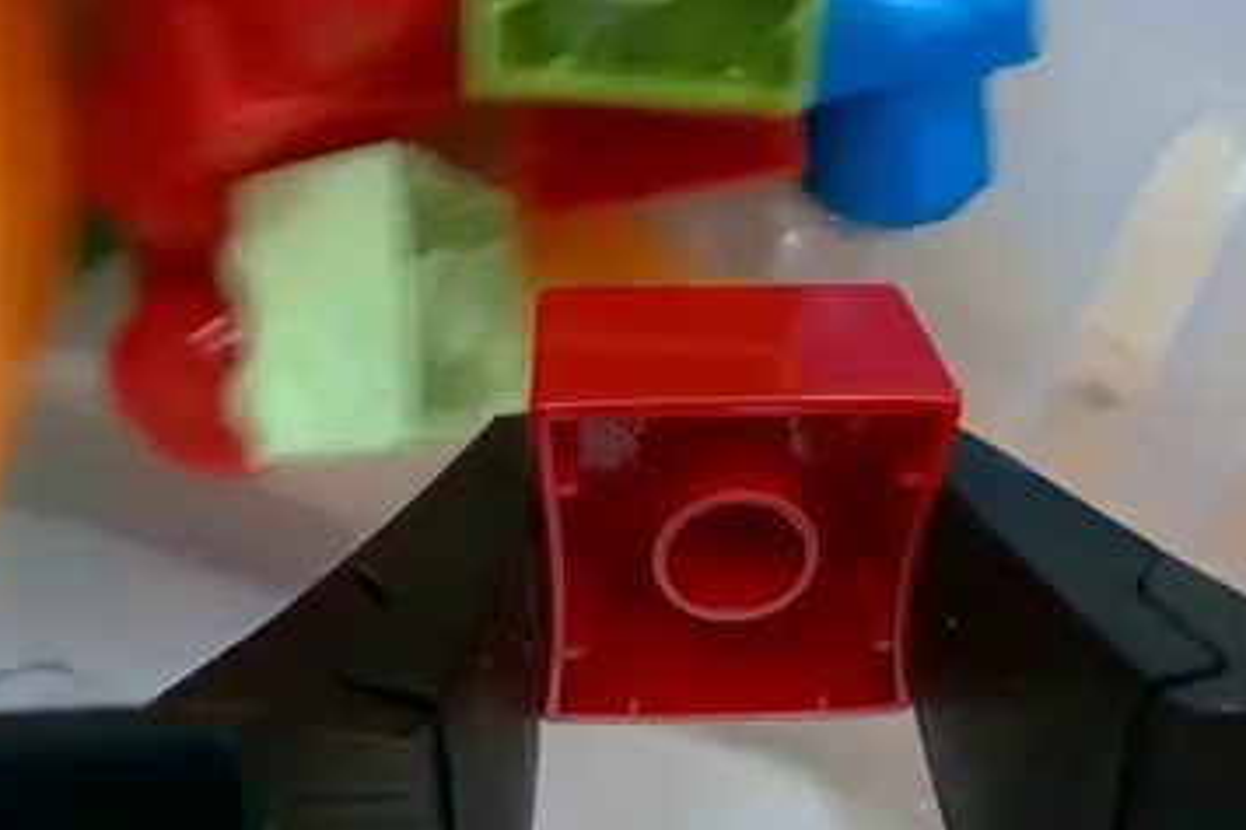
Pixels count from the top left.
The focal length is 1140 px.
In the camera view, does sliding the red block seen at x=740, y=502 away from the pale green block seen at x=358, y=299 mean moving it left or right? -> right
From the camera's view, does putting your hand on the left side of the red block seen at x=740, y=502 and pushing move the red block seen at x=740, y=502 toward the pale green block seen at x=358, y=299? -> no
